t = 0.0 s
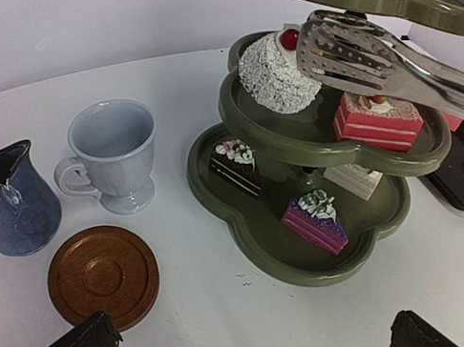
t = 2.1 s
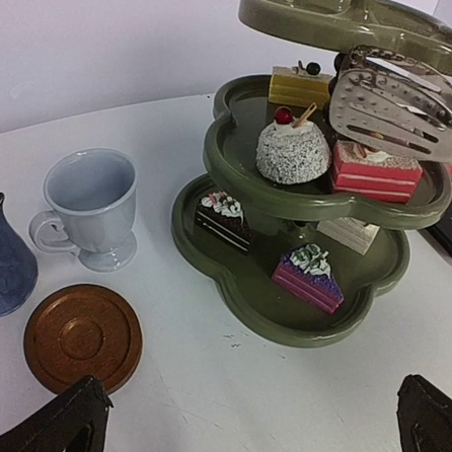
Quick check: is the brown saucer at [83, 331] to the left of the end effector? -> Yep.
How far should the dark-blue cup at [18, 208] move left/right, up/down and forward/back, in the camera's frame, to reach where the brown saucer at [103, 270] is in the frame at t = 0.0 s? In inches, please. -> 3.1 inches right, 2.3 inches down, 1.1 inches forward.
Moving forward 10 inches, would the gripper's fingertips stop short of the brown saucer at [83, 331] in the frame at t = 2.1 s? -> Nope.
